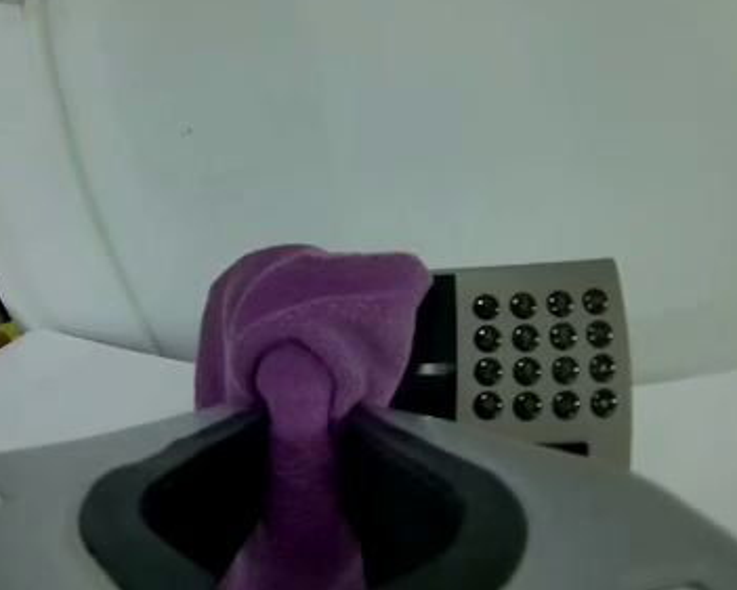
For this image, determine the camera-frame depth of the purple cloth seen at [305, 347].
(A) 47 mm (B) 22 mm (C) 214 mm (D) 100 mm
(D) 100 mm
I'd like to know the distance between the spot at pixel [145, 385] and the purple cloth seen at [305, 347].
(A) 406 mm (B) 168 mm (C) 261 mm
(C) 261 mm
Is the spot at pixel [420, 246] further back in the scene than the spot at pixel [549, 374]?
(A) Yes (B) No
(A) Yes
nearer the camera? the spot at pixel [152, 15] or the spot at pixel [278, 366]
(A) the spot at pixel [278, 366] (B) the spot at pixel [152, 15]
(A) the spot at pixel [278, 366]
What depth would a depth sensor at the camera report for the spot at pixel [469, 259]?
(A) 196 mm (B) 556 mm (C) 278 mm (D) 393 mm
(C) 278 mm
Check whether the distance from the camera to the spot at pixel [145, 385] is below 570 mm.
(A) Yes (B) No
(A) Yes
